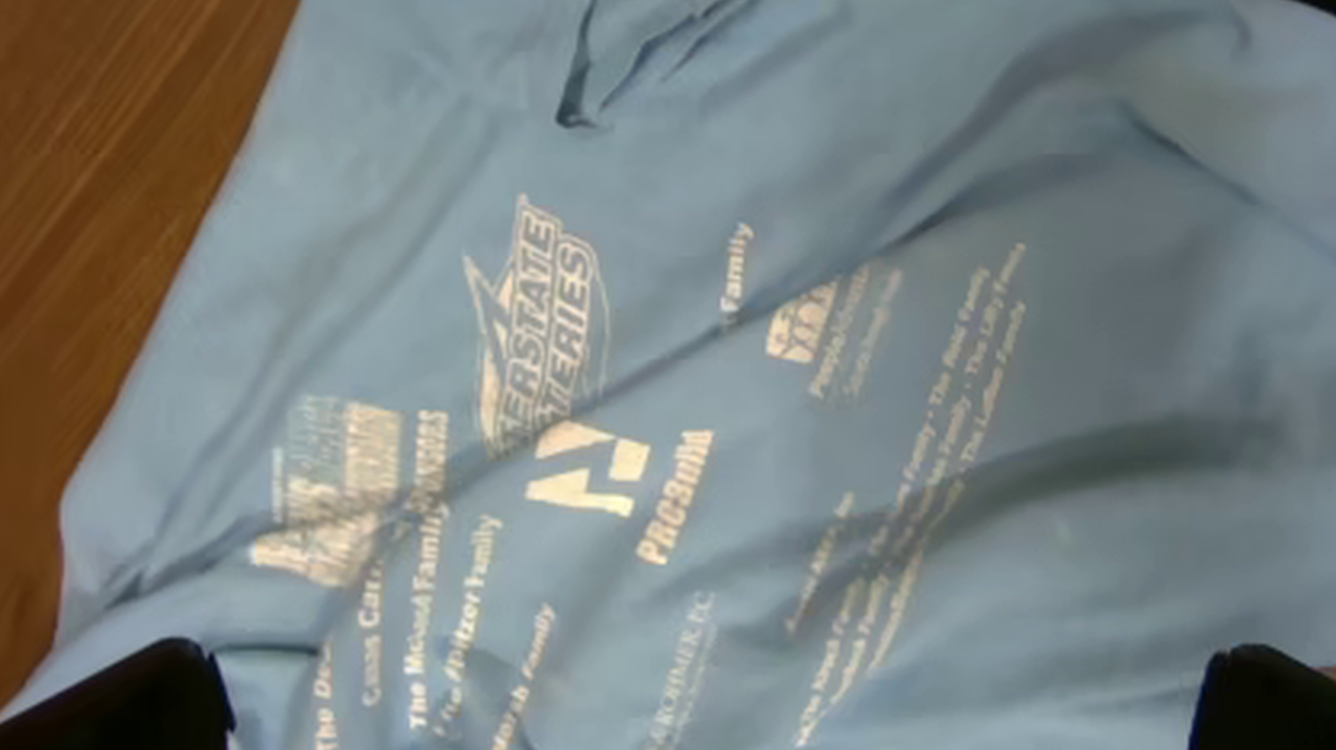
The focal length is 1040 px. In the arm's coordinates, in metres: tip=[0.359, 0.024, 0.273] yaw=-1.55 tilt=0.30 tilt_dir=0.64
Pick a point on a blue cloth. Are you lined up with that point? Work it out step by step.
Blue cloth: at (841, 347)
Going straight down, the gripper lands at: (856, 270)
Gap right in the picture ~ -0.005 m
Gap up in the picture ~ -0.028 m
Picture right, in the arm's axes = (cos(yaw), sin(yaw)) = (cos(-1.55), sin(-1.55)) = (0.021, -1.000)
Picture up, in the arm's axes = (-sin(yaw), cos(yaw)) = (1.000, 0.021)
Move = gap right * picture right + gap up * picture up = -0.005 * (0.021, -1.000) + (-0.028) * (1.000, 0.021) = (-0.028, 0.004) m
New position = tip + move = (0.359, 0.024) + (-0.028, 0.004) = (0.331, 0.028) m
Distance to move = sqrt((-0.028)**2 + 0.004**2) = 0.028 m
Lined up (within 0.02 m)? 0.028 >= 0.02, so no
